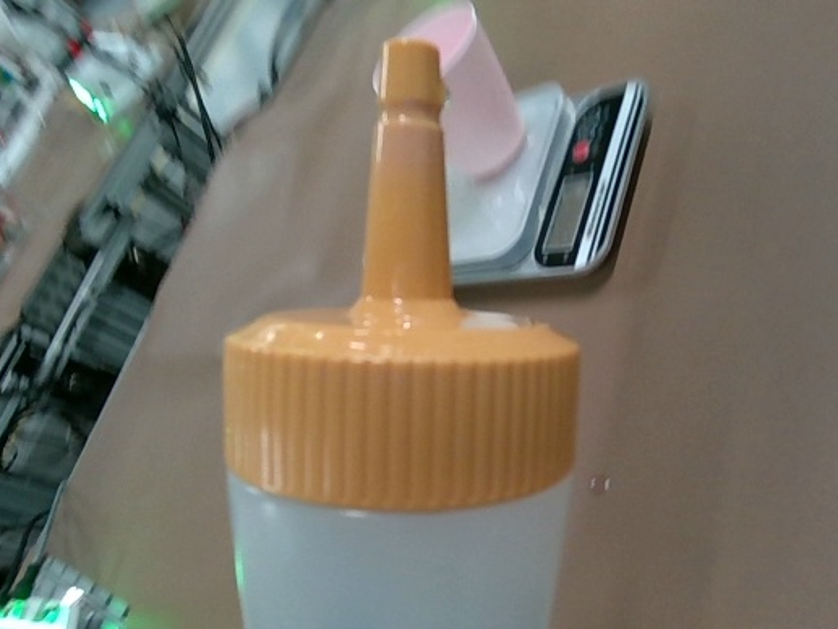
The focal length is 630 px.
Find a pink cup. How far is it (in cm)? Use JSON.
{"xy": [482, 122], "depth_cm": 39.6}
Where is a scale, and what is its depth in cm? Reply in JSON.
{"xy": [540, 219], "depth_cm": 40.0}
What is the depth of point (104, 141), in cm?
149.1
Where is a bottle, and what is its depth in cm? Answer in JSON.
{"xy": [399, 425], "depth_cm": 7.0}
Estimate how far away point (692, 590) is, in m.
0.28
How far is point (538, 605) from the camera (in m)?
0.10
